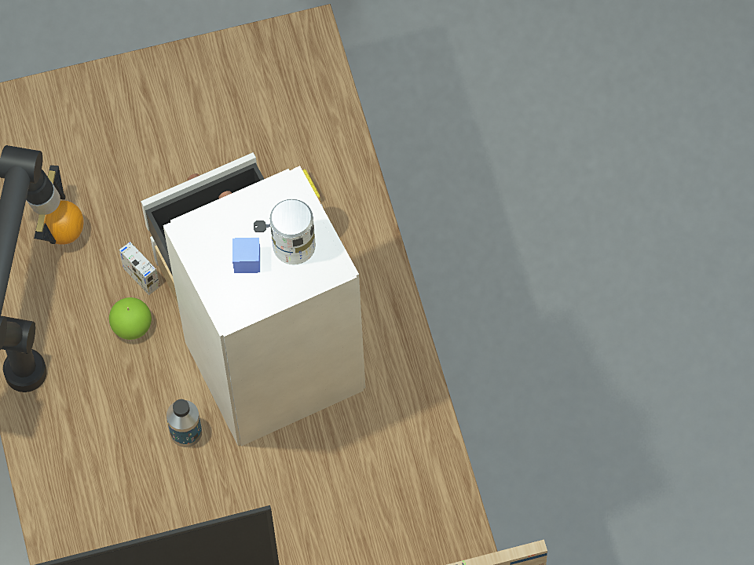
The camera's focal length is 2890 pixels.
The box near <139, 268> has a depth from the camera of 5.41 meters.
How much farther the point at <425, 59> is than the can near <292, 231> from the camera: 1.60 meters.
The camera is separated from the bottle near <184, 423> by 5.26 meters.
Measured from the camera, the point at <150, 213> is 5.31 meters away.
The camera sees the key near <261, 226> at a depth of 4.99 meters.
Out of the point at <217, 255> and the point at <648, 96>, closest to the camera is the point at <217, 255>.
